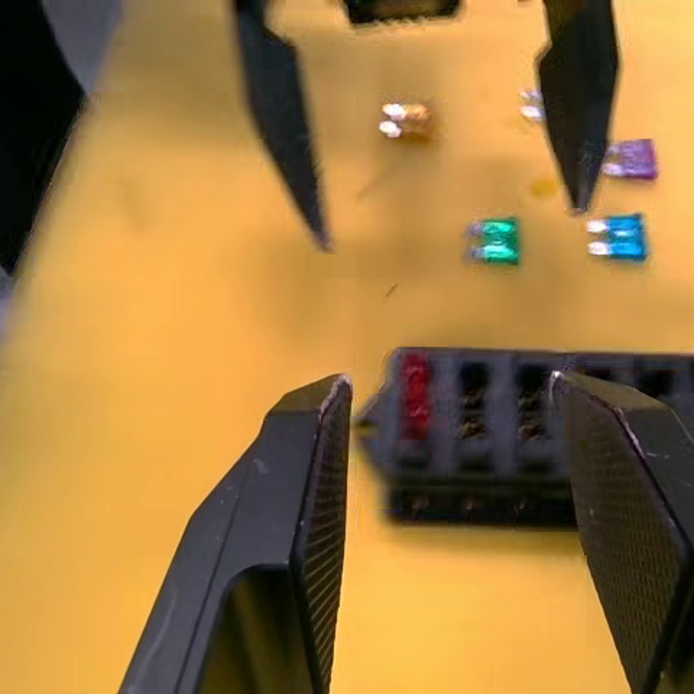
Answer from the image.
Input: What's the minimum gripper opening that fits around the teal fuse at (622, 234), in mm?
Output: Approximately 16 mm
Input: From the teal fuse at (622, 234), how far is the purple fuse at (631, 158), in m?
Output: Approximately 0.038 m
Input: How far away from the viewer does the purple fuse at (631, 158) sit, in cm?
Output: Approximately 21.6 cm
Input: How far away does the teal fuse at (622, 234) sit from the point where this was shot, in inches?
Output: Approximately 7.9 in
